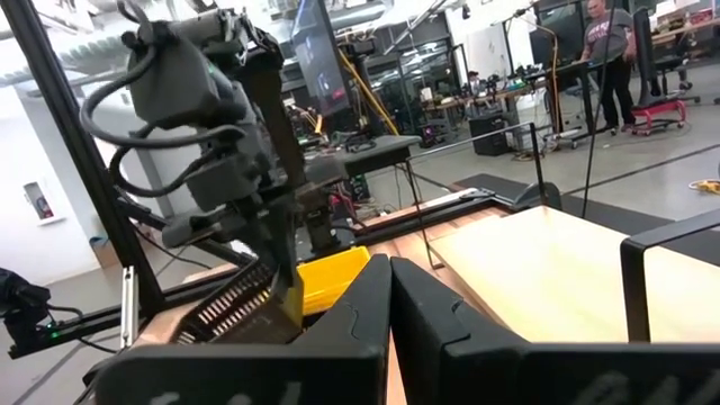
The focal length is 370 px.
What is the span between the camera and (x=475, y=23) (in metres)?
4.16

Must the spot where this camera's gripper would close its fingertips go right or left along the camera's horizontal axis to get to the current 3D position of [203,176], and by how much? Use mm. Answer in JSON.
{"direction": "left", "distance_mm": 136}

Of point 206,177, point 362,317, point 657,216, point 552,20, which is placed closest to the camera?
point 362,317

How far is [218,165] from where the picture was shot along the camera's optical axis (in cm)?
29.2

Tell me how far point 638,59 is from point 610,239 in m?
4.37

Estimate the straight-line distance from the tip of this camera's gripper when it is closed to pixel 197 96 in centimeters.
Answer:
23.5

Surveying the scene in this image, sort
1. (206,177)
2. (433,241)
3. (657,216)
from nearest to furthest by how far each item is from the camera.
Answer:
(206,177), (433,241), (657,216)

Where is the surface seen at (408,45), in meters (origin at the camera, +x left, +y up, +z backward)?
(-0.619, 1.920, -4.382)

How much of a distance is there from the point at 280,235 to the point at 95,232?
4.53 meters

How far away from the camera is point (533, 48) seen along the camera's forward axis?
3852mm

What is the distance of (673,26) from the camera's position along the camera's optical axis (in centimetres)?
368.0

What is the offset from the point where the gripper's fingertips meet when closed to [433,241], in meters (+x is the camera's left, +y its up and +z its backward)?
(-0.116, -0.043, -0.498)

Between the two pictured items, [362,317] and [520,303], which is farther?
[520,303]

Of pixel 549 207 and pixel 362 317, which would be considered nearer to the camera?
pixel 362 317

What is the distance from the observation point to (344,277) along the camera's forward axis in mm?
573

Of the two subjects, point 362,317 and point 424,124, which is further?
point 424,124

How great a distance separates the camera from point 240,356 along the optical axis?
0.114 ft

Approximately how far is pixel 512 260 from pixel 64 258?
4783 millimetres

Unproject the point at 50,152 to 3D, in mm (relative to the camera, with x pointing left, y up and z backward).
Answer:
(3180, 536, -3718)

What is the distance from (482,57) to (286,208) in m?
4.47

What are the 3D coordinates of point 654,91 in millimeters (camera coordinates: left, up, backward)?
(-3078, 1169, -3732)

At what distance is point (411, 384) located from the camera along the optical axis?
0.08m

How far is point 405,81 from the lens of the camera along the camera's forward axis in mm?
4402

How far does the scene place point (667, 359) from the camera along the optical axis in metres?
0.03

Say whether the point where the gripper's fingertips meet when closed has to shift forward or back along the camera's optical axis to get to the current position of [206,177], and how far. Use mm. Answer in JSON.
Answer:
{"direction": "forward", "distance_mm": 185}

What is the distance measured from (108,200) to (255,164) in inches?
19.87

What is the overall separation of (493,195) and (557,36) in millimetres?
3758
